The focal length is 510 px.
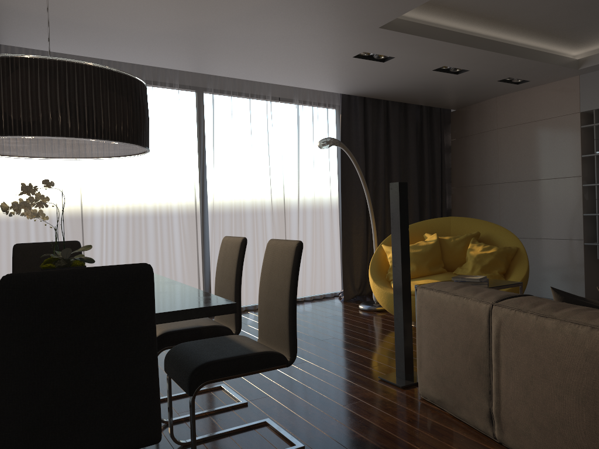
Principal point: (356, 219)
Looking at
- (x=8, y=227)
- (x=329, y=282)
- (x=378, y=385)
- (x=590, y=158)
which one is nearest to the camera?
(x=378, y=385)

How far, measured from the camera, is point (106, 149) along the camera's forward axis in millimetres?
2393

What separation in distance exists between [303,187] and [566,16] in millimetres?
3406

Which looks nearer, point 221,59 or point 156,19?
point 156,19

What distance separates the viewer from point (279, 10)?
3.55 metres

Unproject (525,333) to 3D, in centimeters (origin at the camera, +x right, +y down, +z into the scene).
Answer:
(70, 47, 212)

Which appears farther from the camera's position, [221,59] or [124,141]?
[221,59]

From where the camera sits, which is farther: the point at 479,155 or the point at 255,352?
the point at 479,155

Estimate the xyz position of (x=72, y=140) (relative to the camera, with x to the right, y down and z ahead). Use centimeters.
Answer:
(-115, -32, 208)

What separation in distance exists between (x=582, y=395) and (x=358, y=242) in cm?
465

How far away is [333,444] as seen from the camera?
2.43 m

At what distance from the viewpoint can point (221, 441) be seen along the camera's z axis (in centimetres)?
250

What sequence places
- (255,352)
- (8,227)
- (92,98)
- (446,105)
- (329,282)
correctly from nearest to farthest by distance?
1. (92,98)
2. (255,352)
3. (8,227)
4. (329,282)
5. (446,105)

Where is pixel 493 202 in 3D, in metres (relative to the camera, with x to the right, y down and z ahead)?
(1.79, -0.22, 6.69)

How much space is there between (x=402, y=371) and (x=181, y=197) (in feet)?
10.7

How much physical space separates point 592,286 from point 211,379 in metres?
4.83

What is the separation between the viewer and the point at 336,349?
4.10 meters

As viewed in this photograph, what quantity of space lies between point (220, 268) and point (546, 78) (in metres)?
4.32

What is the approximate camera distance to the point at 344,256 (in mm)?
6283

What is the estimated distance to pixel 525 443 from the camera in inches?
84.0

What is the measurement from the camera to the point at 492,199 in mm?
6711

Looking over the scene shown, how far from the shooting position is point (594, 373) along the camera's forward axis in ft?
5.91

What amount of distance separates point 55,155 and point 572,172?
16.5 feet
